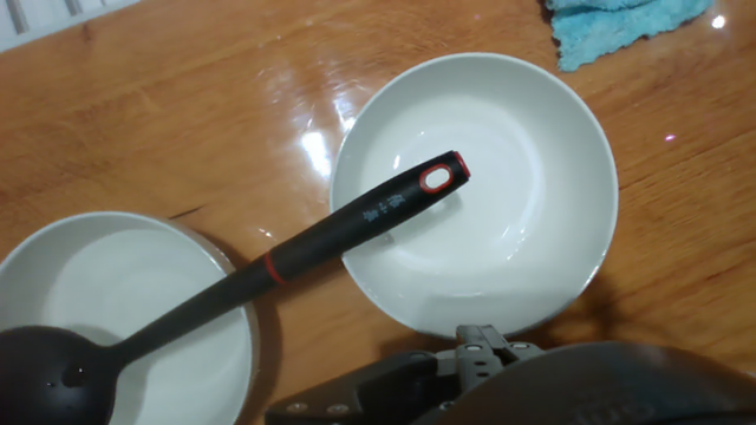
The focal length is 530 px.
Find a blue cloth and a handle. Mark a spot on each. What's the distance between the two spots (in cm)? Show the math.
Blue cloth: pixel (599, 25), depth ~ 40.8 cm
Handle: pixel (421, 187), depth ~ 29.9 cm
Offset in the image plane ~ 19.2 cm
Depth offset = 40.8 - 29.9 = 10.9 cm
Distance = sqrt(offset in the image plane**2 + depth offset**2) = sqrt(19.2**2 + 10.9**2) = 22.1 cm
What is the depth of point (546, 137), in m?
0.39
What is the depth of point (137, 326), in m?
0.41
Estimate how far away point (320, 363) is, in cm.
42.4
